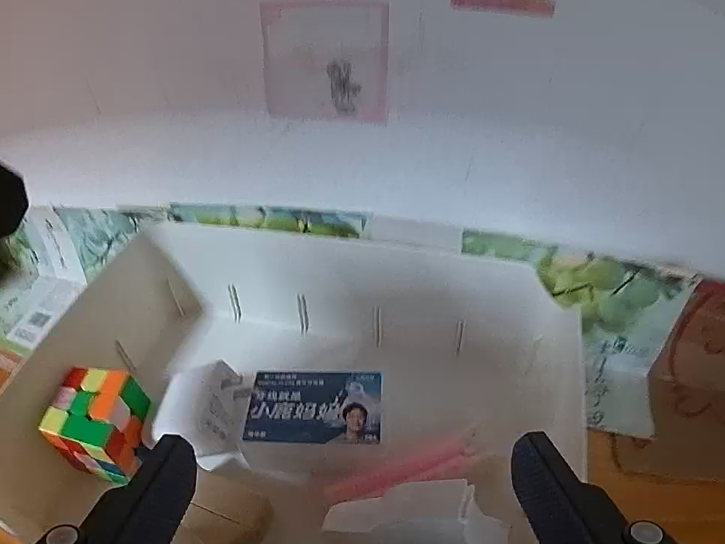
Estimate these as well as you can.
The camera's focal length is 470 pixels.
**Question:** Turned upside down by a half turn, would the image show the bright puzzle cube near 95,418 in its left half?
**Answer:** No

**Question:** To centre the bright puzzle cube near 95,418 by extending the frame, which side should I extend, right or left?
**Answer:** Left

